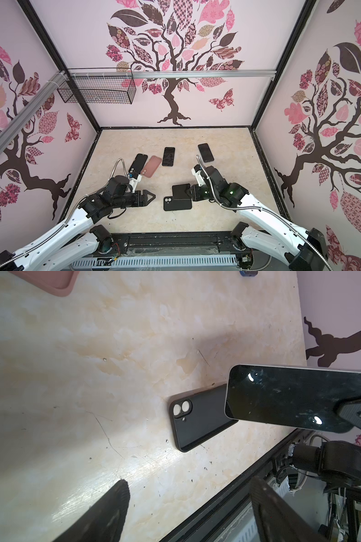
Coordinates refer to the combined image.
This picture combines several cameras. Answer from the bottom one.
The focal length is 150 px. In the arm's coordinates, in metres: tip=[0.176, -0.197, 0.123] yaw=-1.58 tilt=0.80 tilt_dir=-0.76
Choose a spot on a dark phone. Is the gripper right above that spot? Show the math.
Dark phone: pixel (299, 397)
Where the gripper would land: (132, 453)
Offset right in the image: about 0.146 m
Offset up in the image: about 0.062 m
Image right, in the arm's axes = (cos(yaw), sin(yaw)) = (cos(-1.58), sin(-1.58)) = (-0.009, -1.000)
Image up, in the arm's axes = (-sin(yaw), cos(yaw)) = (1.000, -0.009)
Move = offset right * image right + offset up * image up = 0.146 * (-0.009, -1.000) + 0.062 * (1.000, -0.009) = (0.061, -0.147) m
New position = tip + move = (0.176, -0.197) + (0.061, -0.147) = (0.237, -0.344) m
Distance to move = sqrt(0.061^2 + (-0.147)^2) = 0.159 m
Lined up (within 0.02 m)? 0.159 >= 0.02, so no
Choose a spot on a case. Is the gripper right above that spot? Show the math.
Case: pixel (201, 423)
Where the gripper would land: (132, 453)
Offset right in the image: about 0.111 m
Offset up in the image: about 0.032 m
Image right, in the arm's axes = (cos(yaw), sin(yaw)) = (cos(-1.58), sin(-1.58)) = (-0.009, -1.000)
Image up, in the arm's axes = (-sin(yaw), cos(yaw)) = (1.000, -0.009)
Move = offset right * image right + offset up * image up = 0.111 * (-0.009, -1.000) + 0.032 * (1.000, -0.009) = (0.031, -0.111) m
New position = tip + move = (0.176, -0.197) + (0.031, -0.111) = (0.207, -0.308) m
Distance to move = sqrt(0.031^2 + (-0.111)^2) = 0.115 m
Lined up (within 0.02 m)? 0.115 >= 0.02, so no
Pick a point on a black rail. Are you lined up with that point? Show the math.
Black rail: pixel (228, 499)
Where the gripper would land: (132, 453)
Offset right in the image: about 0.177 m
Offset up in the image: about -0.101 m
Image right, in the arm's axes = (cos(yaw), sin(yaw)) = (cos(-1.58), sin(-1.58)) = (-0.009, -1.000)
Image up, in the arm's axes = (-sin(yaw), cos(yaw)) = (1.000, -0.009)
Move = offset right * image right + offset up * image up = 0.177 * (-0.009, -1.000) + (-0.101) * (1.000, -0.009) = (-0.103, -0.176) m
New position = tip + move = (0.176, -0.197) + (-0.103, -0.176) = (0.073, -0.373) m
Distance to move = sqrt((-0.103)^2 + (-0.176)^2) = 0.204 m
Lined up (within 0.02 m)? 0.204 >= 0.02, so no
